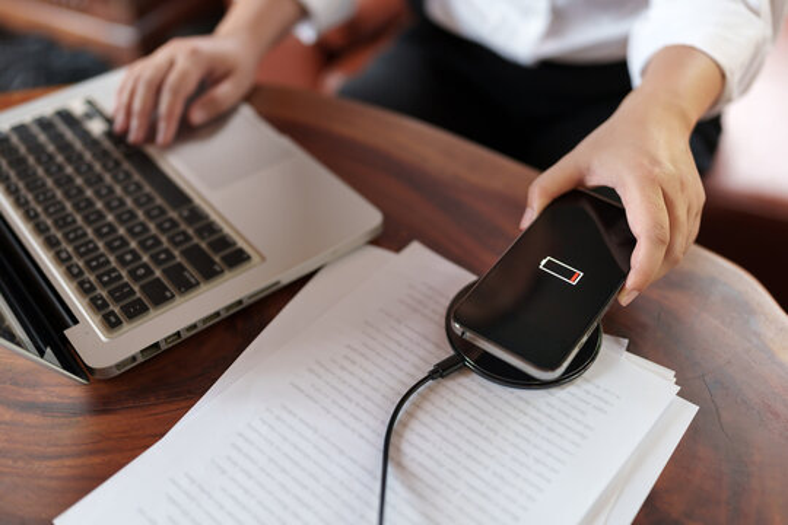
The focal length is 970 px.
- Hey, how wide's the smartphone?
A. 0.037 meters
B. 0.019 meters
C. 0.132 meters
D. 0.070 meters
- D. 0.070 meters
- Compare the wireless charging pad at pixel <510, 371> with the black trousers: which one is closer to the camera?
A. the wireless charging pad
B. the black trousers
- A. the wireless charging pad
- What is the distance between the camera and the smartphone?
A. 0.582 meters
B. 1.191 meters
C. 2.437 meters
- A. 0.582 meters
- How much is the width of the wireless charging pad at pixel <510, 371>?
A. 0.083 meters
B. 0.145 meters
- A. 0.083 meters
